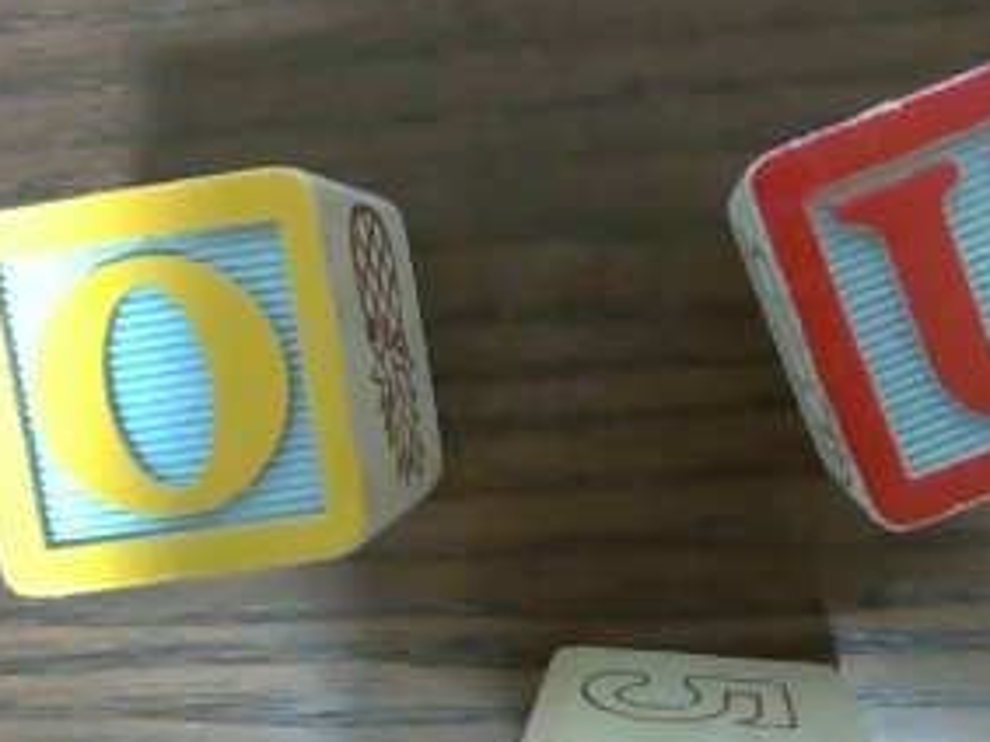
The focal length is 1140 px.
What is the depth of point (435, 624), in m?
0.118
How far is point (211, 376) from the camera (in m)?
0.085
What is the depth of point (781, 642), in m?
0.117
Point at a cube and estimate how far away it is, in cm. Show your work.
Pixel: (187, 320)
Edge pixels: (162, 187), (225, 570)
Span in pixels = √((225 - 162)² + (570 - 187)²) = 388 px
True span ≈ 2.9 cm
Distance from the camera = focal length × true span / span in pixels = 1140 × 2.9 / 388 = 8.5 cm
